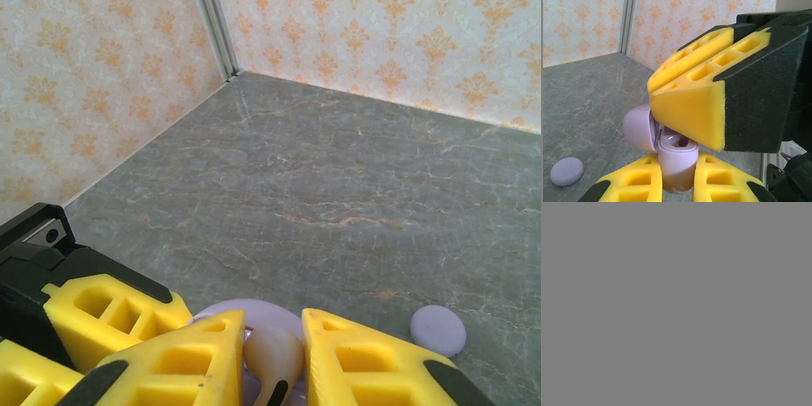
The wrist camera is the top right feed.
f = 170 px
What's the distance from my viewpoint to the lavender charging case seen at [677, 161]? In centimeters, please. ~7.2 cm
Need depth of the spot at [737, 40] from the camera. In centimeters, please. ~9.7 cm
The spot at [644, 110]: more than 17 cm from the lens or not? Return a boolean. False
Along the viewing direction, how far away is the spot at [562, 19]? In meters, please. ~0.527 m
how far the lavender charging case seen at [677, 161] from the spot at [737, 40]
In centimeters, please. ~7.6 cm
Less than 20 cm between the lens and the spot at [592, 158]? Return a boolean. False
